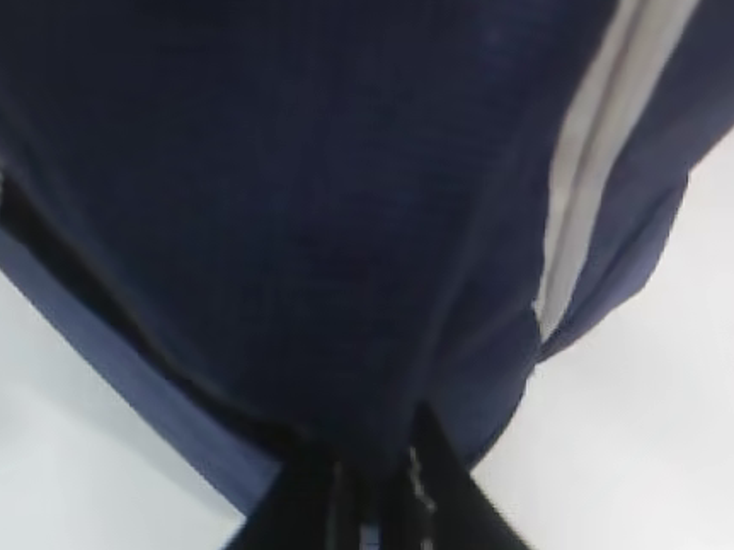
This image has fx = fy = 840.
Query: What's the range from the camera to point (387,467), in millimetres? Roughly is fine. Just the number.
Result: 100
Query: Depth estimate for point (714,464), please. I need it in millimetres. Roughly is fine. Just the number.
Result: 240
Query: Please tell me the depth of point (309,472) as seen from the camera. I need it in millimetres. Roughly is fine. Just the number.
Result: 95
Query: So is point (675,474) further from the camera than 200 millimeters, would you say?
Result: yes
Query: For point (380,462) and point (700,549), whose distance to the camera is larger?
Result: point (700,549)
Query: how far point (309,472) from point (380,462)
I need it in millimetres. Roughly is fine. Just the number.
Result: 10
Query: Is point (729,435) less than 99 millimeters out from the lens?
Result: no
